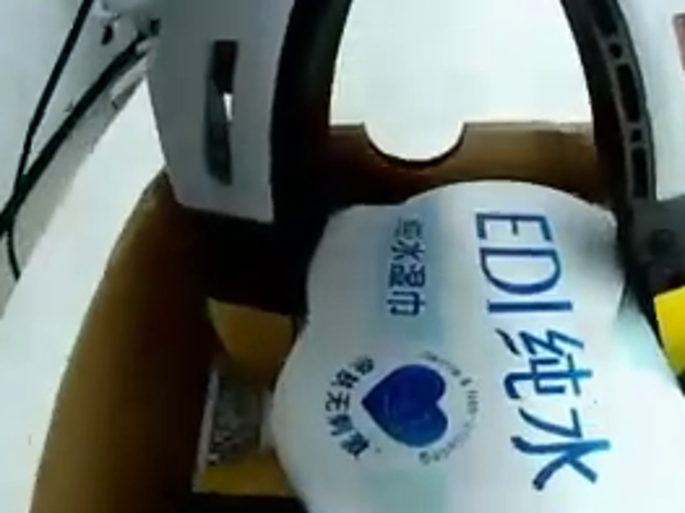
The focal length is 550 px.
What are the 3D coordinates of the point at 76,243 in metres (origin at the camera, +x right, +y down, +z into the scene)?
(-0.149, -0.003, 0.279)

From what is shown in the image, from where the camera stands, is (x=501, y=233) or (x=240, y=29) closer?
(x=240, y=29)

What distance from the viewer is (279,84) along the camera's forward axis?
9.1 cm

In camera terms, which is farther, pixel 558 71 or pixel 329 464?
pixel 558 71

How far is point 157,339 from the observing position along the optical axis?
0.492ft

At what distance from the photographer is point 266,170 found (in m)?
0.100

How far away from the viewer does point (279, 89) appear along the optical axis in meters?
0.092

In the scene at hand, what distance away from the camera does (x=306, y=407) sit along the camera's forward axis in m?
0.090

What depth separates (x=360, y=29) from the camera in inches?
15.31

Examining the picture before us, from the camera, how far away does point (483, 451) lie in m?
0.075

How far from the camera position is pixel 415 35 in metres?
0.372

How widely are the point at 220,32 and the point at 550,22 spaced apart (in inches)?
14.13

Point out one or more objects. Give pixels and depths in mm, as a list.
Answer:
- box (74, 415): 113 mm

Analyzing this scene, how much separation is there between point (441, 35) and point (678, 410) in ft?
1.133

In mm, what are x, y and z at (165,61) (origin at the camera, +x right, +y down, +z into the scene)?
(-34, -33, 92)

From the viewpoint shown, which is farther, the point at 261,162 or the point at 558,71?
the point at 558,71

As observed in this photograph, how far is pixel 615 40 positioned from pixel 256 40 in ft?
0.191

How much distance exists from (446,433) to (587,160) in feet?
0.326
